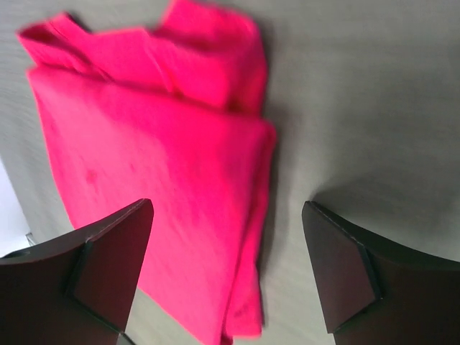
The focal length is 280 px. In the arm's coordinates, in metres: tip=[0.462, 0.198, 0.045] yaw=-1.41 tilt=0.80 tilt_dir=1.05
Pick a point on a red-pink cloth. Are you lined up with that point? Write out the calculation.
Red-pink cloth: at (149, 111)
Spot straight below the gripper: (234, 200)
Offset right in the picture: about -0.066 m
Offset up in the picture: about 0.040 m
Picture right, in the arm's axes = (cos(yaw), sin(yaw)) = (cos(-1.41), sin(-1.41)) = (0.160, -0.987)
Picture up, in the arm's axes = (-sin(yaw), cos(yaw)) = (0.987, 0.160)
Move = offset right * picture right + offset up * picture up = -0.066 * (0.160, -0.987) + 0.040 * (0.987, 0.160) = (0.029, 0.072) m
Target = tip + move = (0.462, 0.198) + (0.029, 0.072) = (0.491, 0.270) m
Length of the move = sqrt(0.029^2 + 0.072^2) = 0.078 m
Lined up (within 0.02 m)? 0.078 >= 0.02, so no
